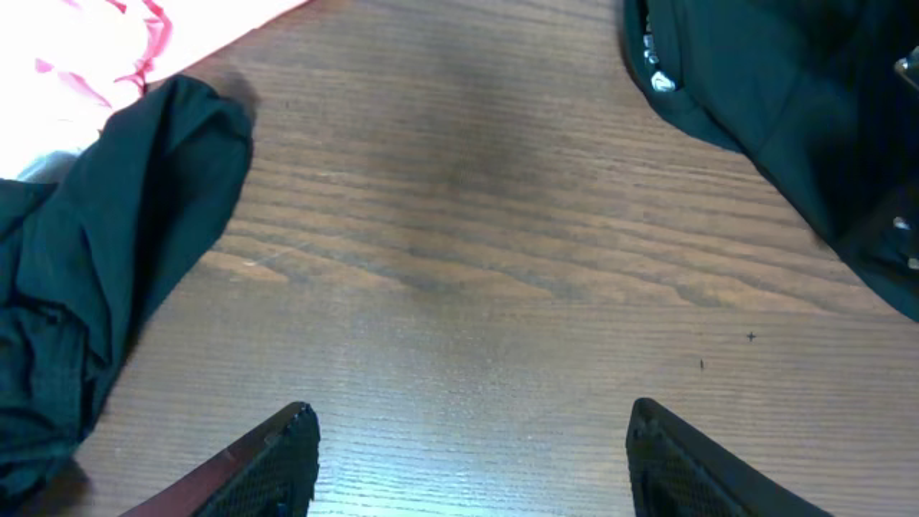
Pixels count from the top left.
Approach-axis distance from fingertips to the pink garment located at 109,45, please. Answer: About 22.2cm.
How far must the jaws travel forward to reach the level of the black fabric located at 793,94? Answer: About 24.5cm.
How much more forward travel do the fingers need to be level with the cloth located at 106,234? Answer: About 12.9cm.
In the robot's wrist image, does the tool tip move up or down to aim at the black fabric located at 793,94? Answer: Up.
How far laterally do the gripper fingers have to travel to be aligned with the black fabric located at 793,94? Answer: Right 21.4cm.
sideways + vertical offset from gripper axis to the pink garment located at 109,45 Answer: Left 20.3cm and up 6.6cm.
